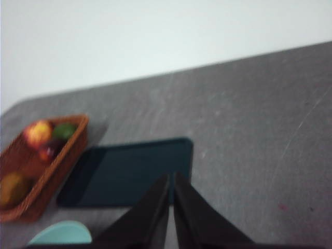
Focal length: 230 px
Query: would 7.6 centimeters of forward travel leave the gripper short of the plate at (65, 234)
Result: Yes
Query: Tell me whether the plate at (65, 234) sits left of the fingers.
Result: Yes
